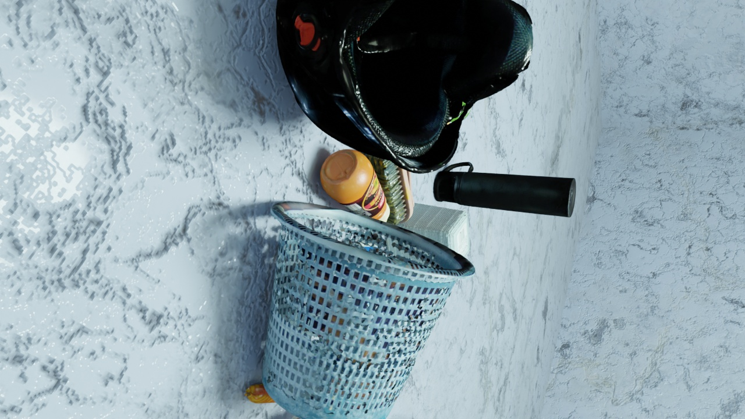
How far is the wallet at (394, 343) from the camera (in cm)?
88.5
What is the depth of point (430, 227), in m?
0.814
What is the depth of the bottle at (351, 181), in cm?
70.1
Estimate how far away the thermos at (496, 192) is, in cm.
96.3
